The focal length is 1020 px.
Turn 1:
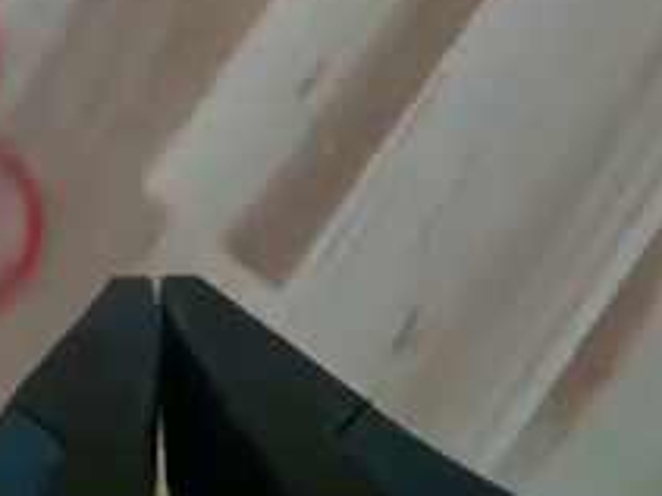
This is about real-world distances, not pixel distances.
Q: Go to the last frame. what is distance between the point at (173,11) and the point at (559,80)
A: 104 millimetres
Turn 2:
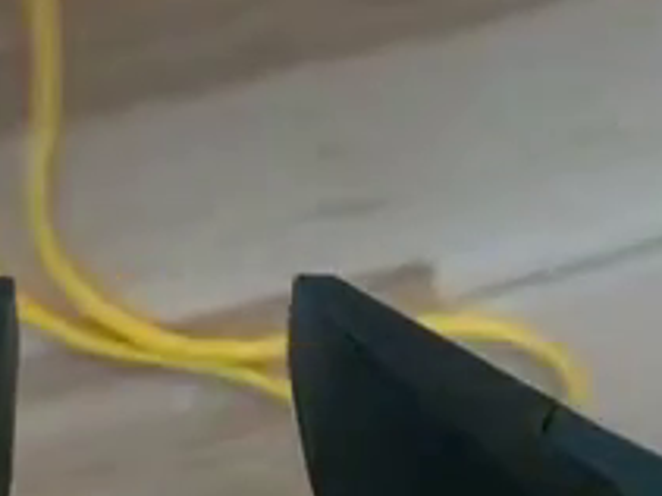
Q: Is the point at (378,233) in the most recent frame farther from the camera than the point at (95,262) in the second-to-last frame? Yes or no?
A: no
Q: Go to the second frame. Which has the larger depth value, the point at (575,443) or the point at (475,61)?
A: the point at (475,61)
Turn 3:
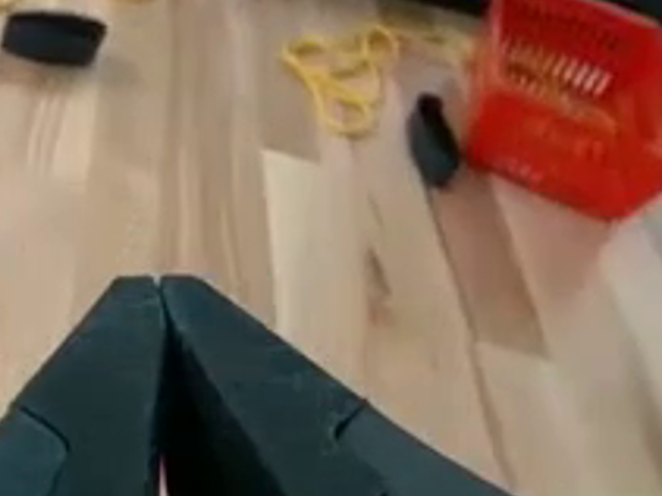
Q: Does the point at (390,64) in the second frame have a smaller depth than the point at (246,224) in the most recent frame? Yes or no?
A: yes
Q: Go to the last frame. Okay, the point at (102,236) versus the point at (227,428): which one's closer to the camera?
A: the point at (227,428)
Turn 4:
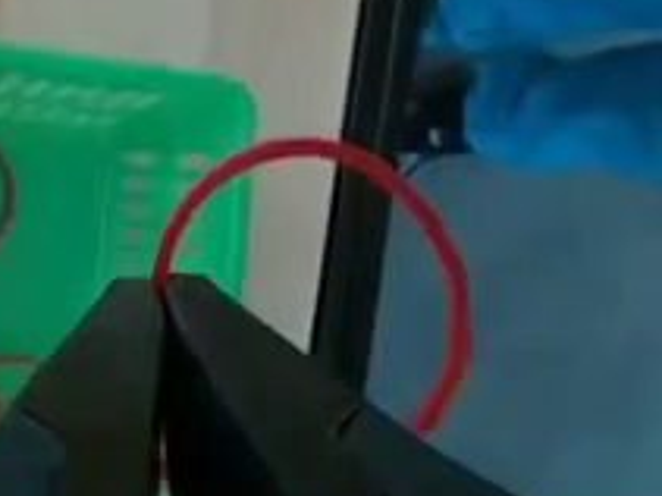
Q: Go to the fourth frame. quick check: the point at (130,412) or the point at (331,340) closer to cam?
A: the point at (130,412)
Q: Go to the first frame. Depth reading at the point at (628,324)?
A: 299 millimetres
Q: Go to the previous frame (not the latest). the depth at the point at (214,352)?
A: 86 millimetres
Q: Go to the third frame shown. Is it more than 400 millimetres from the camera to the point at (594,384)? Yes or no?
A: yes
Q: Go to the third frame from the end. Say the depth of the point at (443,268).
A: 143 millimetres
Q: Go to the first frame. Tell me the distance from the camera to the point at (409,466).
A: 70 millimetres
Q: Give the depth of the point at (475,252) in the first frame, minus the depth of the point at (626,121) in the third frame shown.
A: -399 millimetres
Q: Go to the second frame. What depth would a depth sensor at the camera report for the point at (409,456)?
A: 83 millimetres
